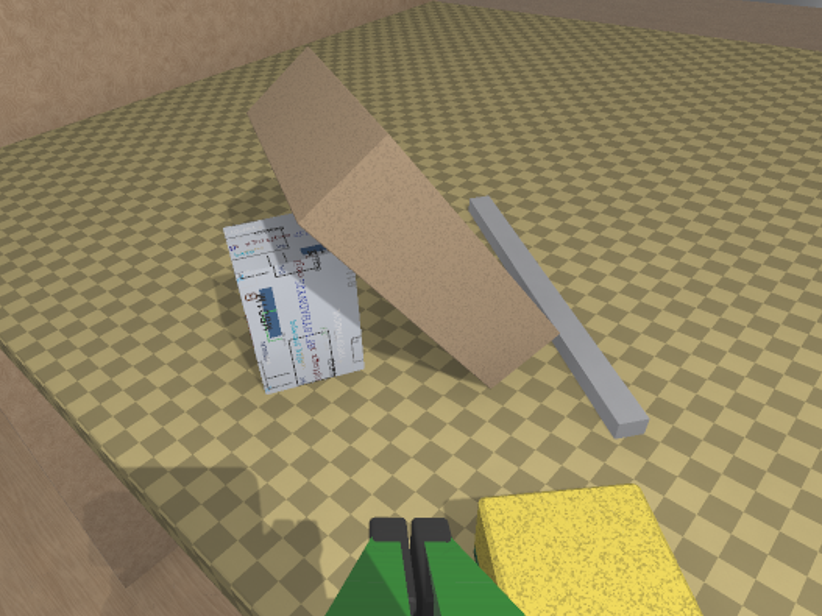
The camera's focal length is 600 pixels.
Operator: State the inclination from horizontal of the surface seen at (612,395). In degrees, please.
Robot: ~1°
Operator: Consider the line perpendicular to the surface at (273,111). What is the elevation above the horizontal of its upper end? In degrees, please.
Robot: ~54°
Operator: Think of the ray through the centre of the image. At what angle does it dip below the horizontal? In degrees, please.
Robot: ~38°
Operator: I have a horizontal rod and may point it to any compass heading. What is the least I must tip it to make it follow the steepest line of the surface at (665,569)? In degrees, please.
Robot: ~0°
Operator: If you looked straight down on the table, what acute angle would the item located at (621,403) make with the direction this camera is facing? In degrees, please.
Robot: ~12°
